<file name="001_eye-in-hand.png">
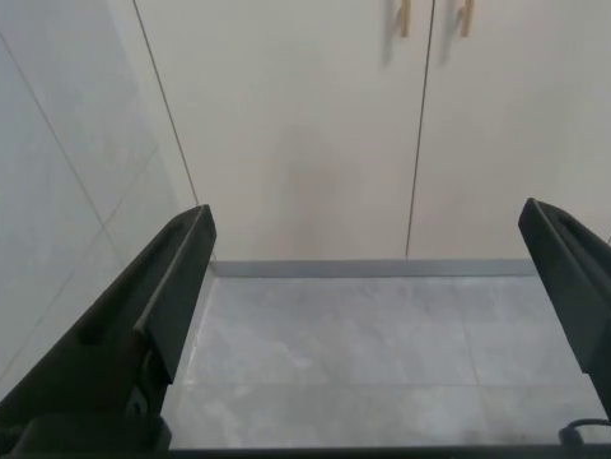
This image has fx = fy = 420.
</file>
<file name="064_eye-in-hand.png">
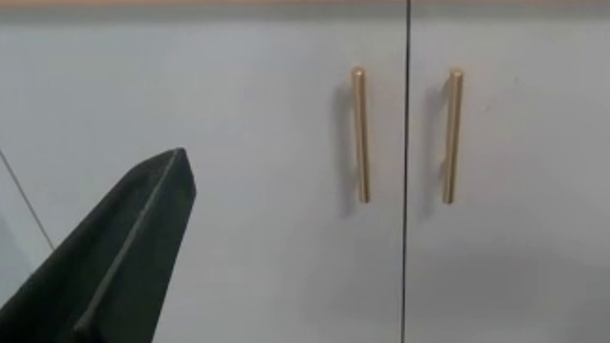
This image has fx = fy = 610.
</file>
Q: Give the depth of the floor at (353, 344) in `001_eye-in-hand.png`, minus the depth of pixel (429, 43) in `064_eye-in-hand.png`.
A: 14.2 inches.
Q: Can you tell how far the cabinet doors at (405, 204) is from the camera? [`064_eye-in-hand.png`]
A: 23.2 inches.
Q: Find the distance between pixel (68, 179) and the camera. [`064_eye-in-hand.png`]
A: 23.7 inches.
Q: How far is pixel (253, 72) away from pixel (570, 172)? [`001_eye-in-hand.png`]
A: 21.8 inches.
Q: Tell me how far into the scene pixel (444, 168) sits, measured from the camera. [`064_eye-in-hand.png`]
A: 21.9 inches.
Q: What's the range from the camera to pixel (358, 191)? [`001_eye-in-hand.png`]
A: 28.4 inches.
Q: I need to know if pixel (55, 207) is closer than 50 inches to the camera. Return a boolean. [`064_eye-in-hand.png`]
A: True
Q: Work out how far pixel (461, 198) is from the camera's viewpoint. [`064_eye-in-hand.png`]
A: 22.9 inches.
